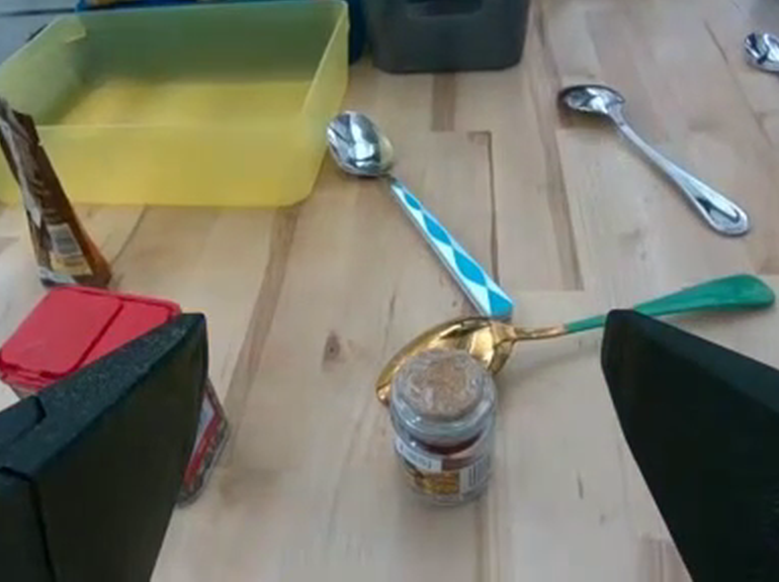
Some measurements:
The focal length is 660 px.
Question: If this image were shown on a transparent display and viewed from its back, is the red-lidded jar at column 83, row 320 to the right or left of the small brown-filled jar at column 444, row 389?
1) right 2) left
Answer: 1) right

Question: If the brown sachet at column 69, row 259 tows the small brown-filled jar at column 444, row 389 behind it, which way is the pair heading in the image, left or right?
1) right 2) left
Answer: 2) left

Question: Should the photographer's focus distance for the brown sachet at column 69, row 259 be set farther or nearer compared with that for the small brown-filled jar at column 444, row 389?
1) nearer 2) farther
Answer: 2) farther

Question: To extend this photo's scene beyond the brown sachet at column 69, row 259, continuing away from the gripper, should I add canvas on the left or right edge?
1) right 2) left
Answer: 2) left

Question: Sweeping your gaze up the frame from its lower edge, which would you notice first, the brown sachet at column 69, row 259 or the small brown-filled jar at column 444, row 389?
1) the small brown-filled jar 2) the brown sachet
Answer: 1) the small brown-filled jar

